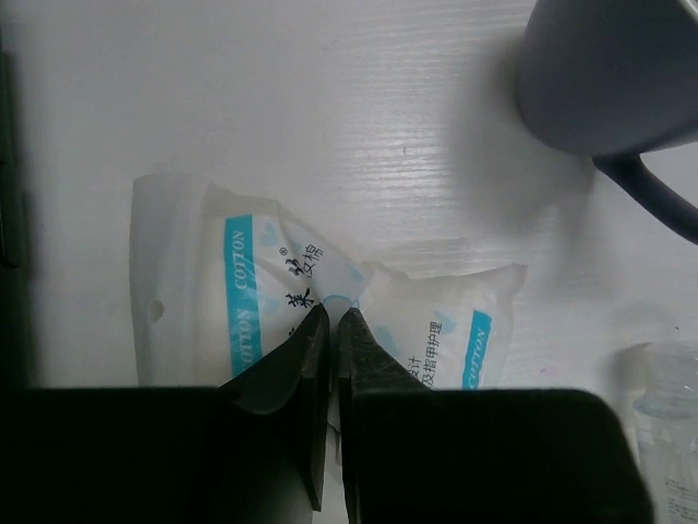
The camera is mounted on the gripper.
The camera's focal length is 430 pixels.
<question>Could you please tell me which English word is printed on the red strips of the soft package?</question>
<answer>The strips are actually blue rather than red, and the word on them is "COTTON".</answer>
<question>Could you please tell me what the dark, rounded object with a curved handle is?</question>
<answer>A mug</answer>
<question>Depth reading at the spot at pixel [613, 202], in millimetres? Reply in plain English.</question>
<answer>Maybe 186 mm.</answer>
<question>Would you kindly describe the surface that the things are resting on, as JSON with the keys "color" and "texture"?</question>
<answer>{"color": "white", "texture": "fine wood-like grain"}</answer>
